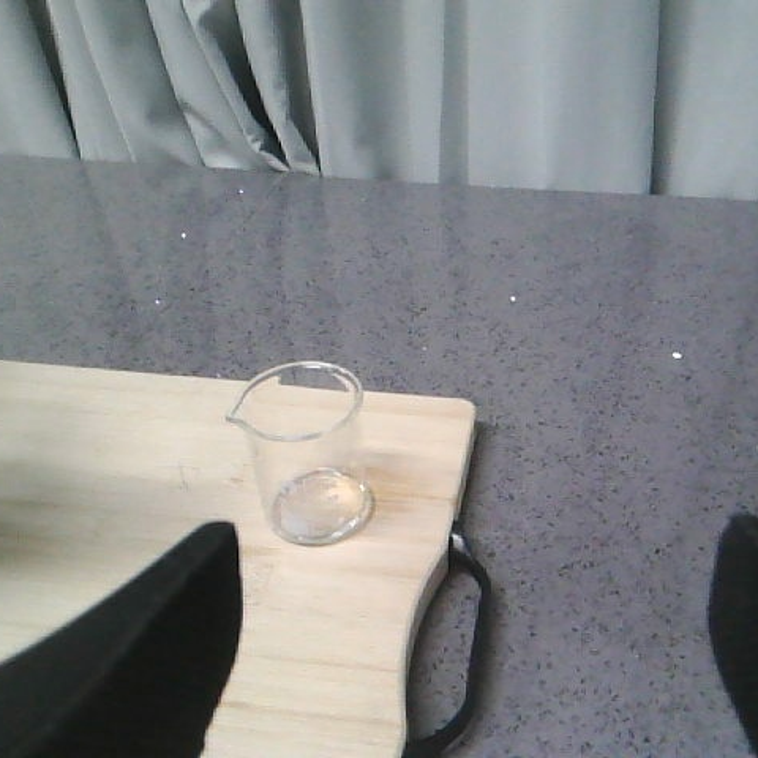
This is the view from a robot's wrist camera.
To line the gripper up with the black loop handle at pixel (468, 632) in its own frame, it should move 0.3 inches left and 5.4 inches down.
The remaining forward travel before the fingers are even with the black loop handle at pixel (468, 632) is 5.9 inches.
